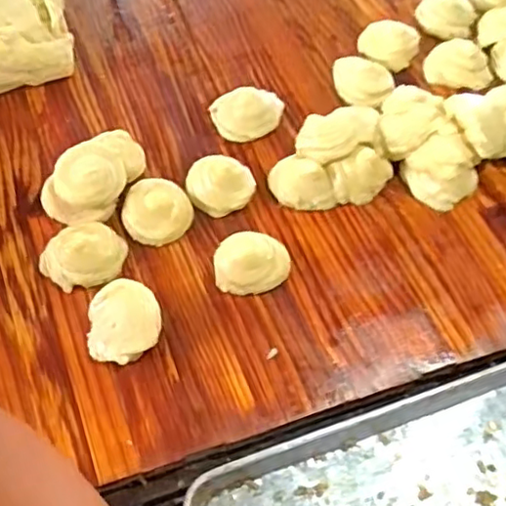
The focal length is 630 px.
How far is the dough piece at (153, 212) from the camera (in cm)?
72.9
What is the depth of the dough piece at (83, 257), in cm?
69.9
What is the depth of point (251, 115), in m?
0.80
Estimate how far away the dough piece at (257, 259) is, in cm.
68.9
